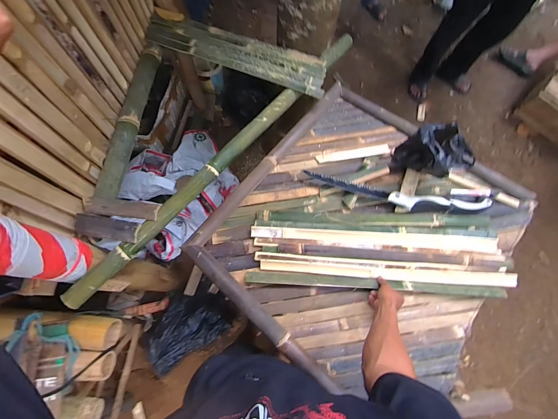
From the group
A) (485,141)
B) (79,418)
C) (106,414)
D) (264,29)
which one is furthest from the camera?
(264,29)

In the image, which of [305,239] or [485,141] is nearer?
[305,239]

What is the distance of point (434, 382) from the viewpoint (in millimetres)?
688

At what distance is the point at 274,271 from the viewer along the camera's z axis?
80.9 centimetres

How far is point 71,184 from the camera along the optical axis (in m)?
0.788

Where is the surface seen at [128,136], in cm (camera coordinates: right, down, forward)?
(-51.0, -24.7, 92.5)

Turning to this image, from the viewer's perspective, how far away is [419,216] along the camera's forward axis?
0.852m

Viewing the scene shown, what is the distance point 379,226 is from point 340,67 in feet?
5.431

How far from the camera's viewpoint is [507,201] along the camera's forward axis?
2.819 feet

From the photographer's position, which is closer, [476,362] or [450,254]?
[450,254]

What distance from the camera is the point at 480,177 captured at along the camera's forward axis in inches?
36.38

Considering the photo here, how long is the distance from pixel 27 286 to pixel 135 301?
0.652 m

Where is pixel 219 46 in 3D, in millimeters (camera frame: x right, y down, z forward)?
(-228, -622, 1044)

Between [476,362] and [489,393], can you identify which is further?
[476,362]

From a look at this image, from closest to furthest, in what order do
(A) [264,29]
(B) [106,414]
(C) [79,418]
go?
1. (C) [79,418]
2. (B) [106,414]
3. (A) [264,29]

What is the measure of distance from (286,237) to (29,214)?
0.670 metres

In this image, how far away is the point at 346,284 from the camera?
0.791m

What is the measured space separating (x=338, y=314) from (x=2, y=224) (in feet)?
2.616

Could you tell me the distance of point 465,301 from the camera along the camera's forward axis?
76.7cm

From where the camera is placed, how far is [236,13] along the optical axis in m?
2.017

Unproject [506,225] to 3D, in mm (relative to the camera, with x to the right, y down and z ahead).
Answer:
(703, 49, 841)

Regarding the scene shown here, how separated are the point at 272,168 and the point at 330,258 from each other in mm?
353

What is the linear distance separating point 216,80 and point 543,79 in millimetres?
2077
